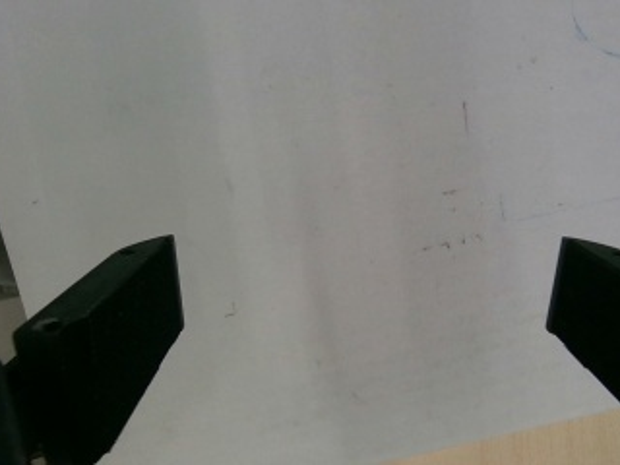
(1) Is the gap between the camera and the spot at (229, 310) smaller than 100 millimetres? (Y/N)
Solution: N.
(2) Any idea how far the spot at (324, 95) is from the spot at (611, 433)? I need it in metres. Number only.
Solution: 0.251
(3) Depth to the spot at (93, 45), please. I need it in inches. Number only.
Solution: 7.9
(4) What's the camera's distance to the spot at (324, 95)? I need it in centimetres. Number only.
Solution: 20.7
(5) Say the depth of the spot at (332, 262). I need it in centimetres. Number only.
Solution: 21.7
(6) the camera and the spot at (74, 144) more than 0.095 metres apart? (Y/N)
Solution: Y.
